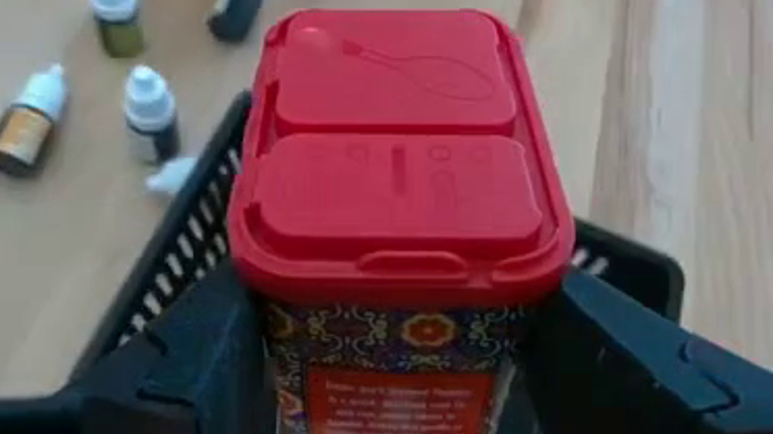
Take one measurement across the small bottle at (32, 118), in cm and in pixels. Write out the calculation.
Physical size: about 4.8 cm
Edge pixels: (5, 173), (59, 65)
Size in the image = sqrt((59 - 5)^2 + (173 - 65)^2) = 121 px
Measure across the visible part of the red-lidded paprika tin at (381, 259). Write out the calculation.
Physical size: about 4.0 cm
Edge pixels: (235, 259), (568, 259)
Size in the image = 568 - 235 = 333 px
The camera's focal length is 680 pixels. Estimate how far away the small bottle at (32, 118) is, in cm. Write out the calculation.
Distance from the camera = focal length * physical size / size in the image = 680 * 4.8 / 121 = 27.0 cm
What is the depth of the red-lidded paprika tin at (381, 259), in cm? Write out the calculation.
Distance from the camera = focal length * physical size / size in the image = 680 * 4.0 / 333 = 8.2 cm
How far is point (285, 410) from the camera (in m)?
0.101
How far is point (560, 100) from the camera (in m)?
0.308
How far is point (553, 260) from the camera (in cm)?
8.0
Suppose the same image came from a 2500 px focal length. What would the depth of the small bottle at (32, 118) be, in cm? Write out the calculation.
Distance from the camera = focal length * physical size / size in the image = 2500 * 4.8 / 121 = 99.2 cm
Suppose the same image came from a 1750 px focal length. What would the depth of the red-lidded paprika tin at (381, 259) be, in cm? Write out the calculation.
Distance from the camera = focal length * physical size / size in the image = 1750 * 4.0 / 333 = 21.0 cm
